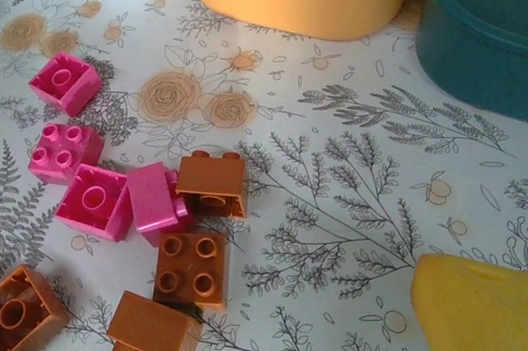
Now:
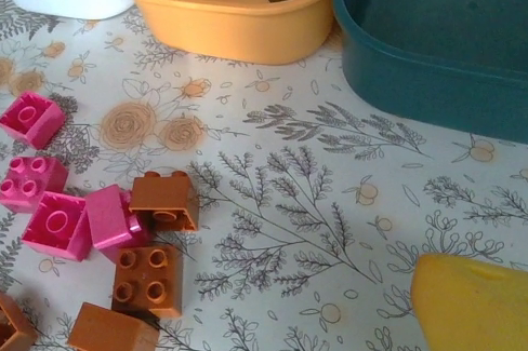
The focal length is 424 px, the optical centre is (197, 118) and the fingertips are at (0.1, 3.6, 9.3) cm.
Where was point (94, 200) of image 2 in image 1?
[137, 178]
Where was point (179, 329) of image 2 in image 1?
[224, 325]
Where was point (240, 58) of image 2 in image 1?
[296, 31]
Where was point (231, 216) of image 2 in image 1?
[284, 205]
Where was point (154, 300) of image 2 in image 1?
[201, 294]
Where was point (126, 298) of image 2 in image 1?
[170, 289]
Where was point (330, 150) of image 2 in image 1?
[397, 140]
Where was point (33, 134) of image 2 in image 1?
[67, 100]
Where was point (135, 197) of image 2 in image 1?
[183, 178]
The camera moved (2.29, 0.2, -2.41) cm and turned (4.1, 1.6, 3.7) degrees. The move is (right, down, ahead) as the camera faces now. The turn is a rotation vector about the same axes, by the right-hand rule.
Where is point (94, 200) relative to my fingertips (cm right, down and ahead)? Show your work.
Same point in image 1: (137, 178)
Lens distortion: small
Corrected for the turn = (137, 178) rotated by (-4.1, -1.6, -3.7) degrees = (129, 214)
Shift in x = 129 - 94 = 35 px
Pixels from centre = 129 - 197 = -68 px
Depth = (focal length * move right - pixels from centre * move ahead) / shift = (424 * 2.29 - (-68) * (-2.41)) / 35 = (970.96 - 163.88) / 35 = 807.08 / 35 = 23.1 cm
Right of the camera = (x - centre x) * depth / focal length = (94 - 197) * 23.1 / 424 = -5.6 cm
Down from the camera = (y - centre y) * depth / focal length = (200 - 118) * 23.1 / 424 = 4.5 cm
From the fingertips = (right, down, depth) - fingertips = (-5.6, 4.5, 23.1) - (0.1, 3.6, 9.3) = (-5.7, 0.9, 13.8) cm
Between the fingers? no
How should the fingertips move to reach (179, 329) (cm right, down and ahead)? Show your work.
Same point in image 1: (224, 325)
Lens distortion: small
Corrected for the turn = (224, 325) rotated by (-4.1, -1.6, -3.7) degrees = (228, 362)
Shift in x = 228 - 179 = 49 px
Pixels from centre = 228 - 197 = 31 px
Depth = (focal length * move right - pixels from centre * move ahead) / shift = (424 * 2.29 - 31 * (-2.41)) / 49 = (970.96 - (-74.71)) / 49 = 1045.67 / 49 = 21.3 cm
Right of the camera ≈ -1.0 cm
Down from the camera ≈ 10.7 cm
From the fingertips = (right, down, depth) - fingertips = (-1.0, 10.7, 21.3) - (0.1, 3.6, 9.3) = (-1.1, 7.1, 12.0) cm
Between the fingers? no
